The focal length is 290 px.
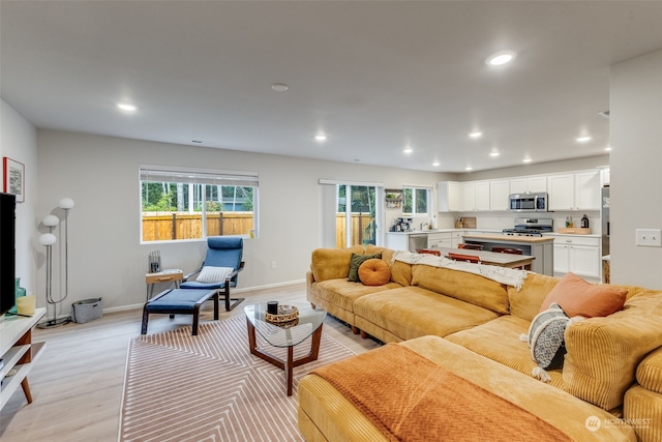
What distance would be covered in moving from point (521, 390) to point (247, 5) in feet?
7.67

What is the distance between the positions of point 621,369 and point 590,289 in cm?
69

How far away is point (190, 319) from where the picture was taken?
379 cm

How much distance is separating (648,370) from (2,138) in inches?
190

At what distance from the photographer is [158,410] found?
202cm

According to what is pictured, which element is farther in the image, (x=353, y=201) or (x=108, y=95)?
(x=353, y=201)

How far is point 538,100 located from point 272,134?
3.01 metres

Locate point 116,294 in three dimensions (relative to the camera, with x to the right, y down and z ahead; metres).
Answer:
(-2.99, 1.02, 4.11)

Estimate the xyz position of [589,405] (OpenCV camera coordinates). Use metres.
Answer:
(1.15, 0.82, 1.31)

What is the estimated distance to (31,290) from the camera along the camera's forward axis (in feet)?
11.5

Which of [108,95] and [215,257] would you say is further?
[215,257]

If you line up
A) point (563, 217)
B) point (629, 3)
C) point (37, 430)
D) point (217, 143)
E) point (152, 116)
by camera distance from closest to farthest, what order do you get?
point (629, 3) < point (37, 430) < point (152, 116) < point (217, 143) < point (563, 217)

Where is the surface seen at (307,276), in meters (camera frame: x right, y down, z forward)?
(-0.31, 0.75, 3.97)

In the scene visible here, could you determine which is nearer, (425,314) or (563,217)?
(425,314)

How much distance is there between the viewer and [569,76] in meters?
2.34

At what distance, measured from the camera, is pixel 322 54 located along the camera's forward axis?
1998mm

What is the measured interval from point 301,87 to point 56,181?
355 centimetres

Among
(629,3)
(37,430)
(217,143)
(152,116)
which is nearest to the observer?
(629,3)

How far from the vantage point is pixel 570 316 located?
1.78 m

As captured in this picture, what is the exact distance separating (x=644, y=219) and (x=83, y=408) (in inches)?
162

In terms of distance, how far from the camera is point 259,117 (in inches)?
130

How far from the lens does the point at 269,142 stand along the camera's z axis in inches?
174

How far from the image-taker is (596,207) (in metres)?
5.52
